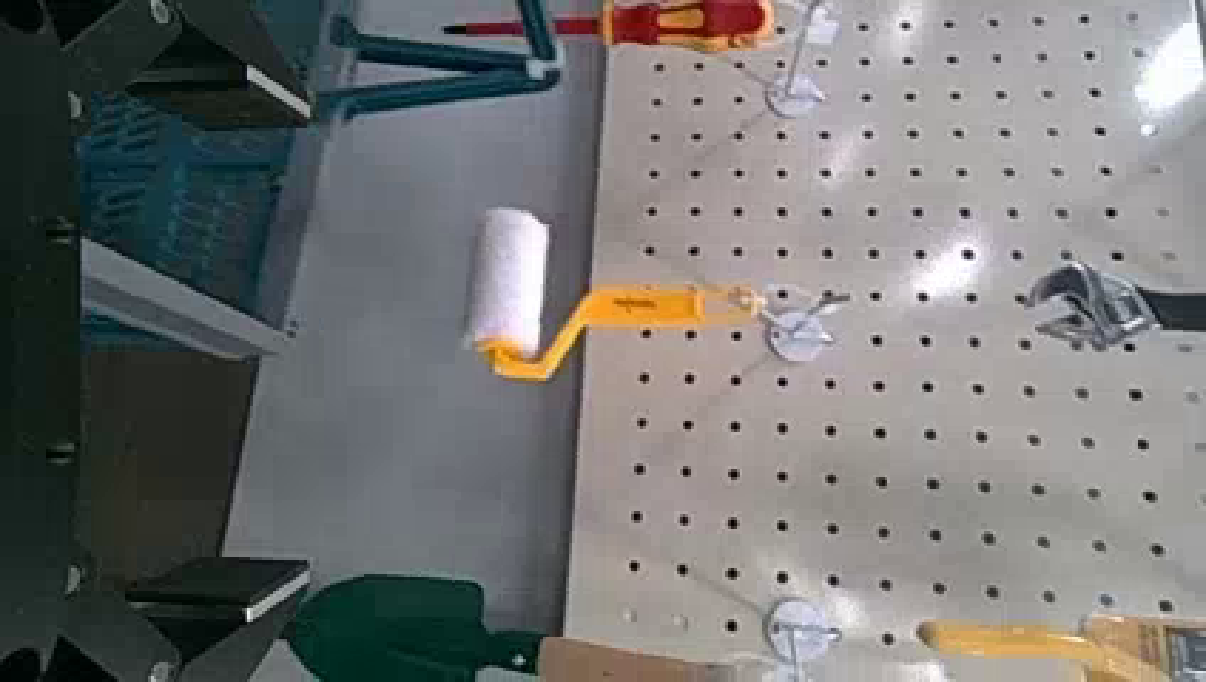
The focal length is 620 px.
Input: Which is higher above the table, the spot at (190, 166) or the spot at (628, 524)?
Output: The spot at (190, 166) is higher.
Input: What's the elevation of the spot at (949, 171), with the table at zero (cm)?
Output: Its height is 2.9 cm.
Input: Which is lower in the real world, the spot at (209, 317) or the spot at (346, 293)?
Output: It's the spot at (346, 293).
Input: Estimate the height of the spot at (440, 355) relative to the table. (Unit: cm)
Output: Its height is 0.0 cm.
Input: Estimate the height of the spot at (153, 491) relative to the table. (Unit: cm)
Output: Its height is 5.9 cm.
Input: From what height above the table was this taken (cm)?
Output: The camera is at 41.9 cm.
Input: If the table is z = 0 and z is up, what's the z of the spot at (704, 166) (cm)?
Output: It's 3.0 cm up.
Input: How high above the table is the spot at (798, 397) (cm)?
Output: It's 2.9 cm up.
